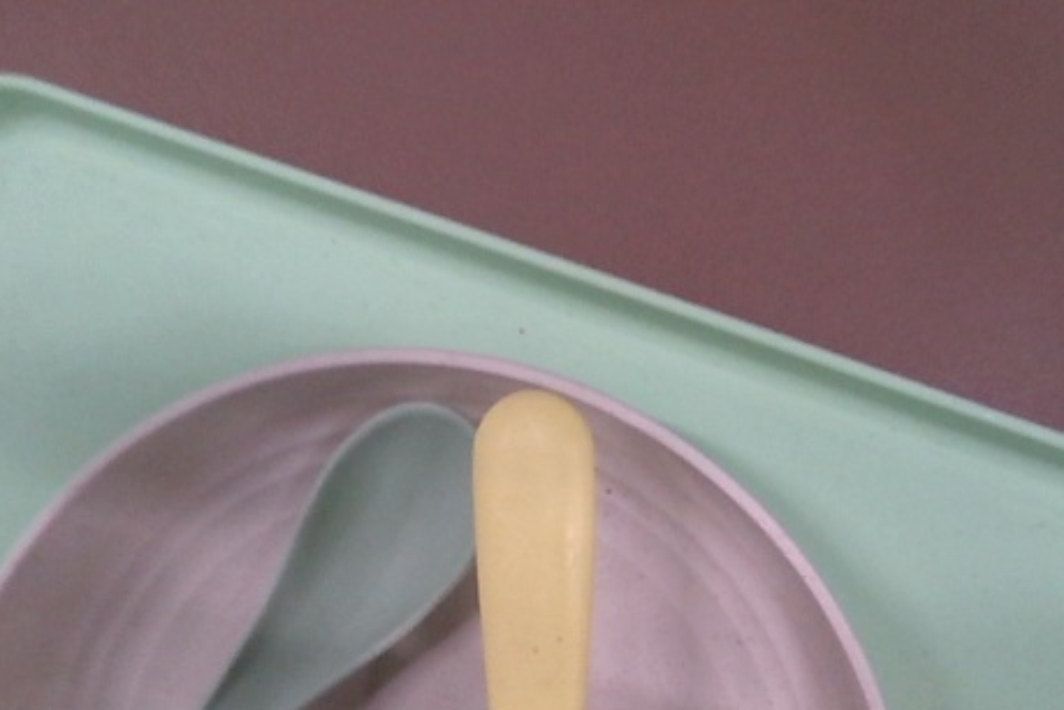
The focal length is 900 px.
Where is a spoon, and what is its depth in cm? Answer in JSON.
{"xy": [532, 451], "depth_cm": 12.4}
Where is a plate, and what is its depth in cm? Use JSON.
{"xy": [733, 683], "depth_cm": 19.4}
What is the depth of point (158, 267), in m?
0.209
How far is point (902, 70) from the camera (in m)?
0.200
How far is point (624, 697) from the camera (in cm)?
19.7
